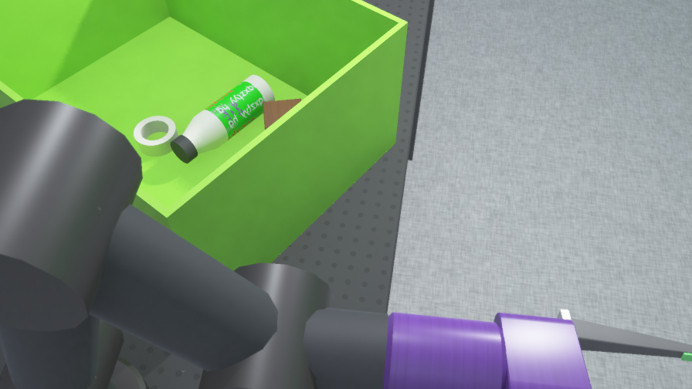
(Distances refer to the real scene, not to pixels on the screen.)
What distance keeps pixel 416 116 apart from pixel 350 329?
125.2 centimetres

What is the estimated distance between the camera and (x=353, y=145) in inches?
24.46

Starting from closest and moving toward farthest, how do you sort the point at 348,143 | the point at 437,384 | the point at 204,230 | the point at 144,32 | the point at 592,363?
the point at 437,384 → the point at 204,230 → the point at 348,143 → the point at 144,32 → the point at 592,363

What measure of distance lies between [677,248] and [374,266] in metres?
1.210

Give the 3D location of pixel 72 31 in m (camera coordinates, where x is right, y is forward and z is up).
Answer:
(-0.340, 0.746, 0.203)

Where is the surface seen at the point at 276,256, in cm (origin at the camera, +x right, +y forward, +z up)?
(-7.0, 61.1, -6.3)

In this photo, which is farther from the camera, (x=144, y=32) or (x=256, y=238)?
(x=144, y=32)

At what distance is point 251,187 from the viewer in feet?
1.652

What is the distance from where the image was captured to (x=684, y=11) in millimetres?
2131

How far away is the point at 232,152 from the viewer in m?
0.697

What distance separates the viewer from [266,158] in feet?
1.640

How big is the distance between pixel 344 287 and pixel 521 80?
1.490 m

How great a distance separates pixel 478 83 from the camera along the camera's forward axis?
1.887m

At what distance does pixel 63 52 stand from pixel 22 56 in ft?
0.171

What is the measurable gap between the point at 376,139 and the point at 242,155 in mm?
224

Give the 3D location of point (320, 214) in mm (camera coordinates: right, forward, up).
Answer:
(-28, 642, -21)

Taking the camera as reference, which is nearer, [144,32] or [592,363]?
[144,32]

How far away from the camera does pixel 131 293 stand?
10.85 inches

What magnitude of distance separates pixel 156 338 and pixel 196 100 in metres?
0.499

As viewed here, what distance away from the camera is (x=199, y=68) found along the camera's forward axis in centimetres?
78.9

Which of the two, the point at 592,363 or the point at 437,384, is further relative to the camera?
the point at 592,363

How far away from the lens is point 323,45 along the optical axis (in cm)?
67.3

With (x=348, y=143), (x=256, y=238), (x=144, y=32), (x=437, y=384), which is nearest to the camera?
(x=437, y=384)
